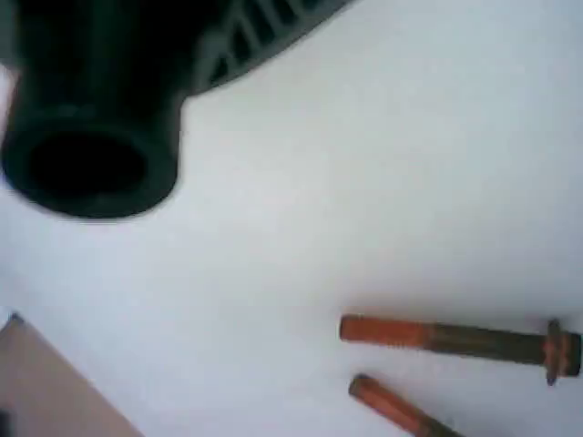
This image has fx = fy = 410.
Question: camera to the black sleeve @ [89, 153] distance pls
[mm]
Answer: About 64 mm.

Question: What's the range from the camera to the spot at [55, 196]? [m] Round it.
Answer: About 0.06 m.

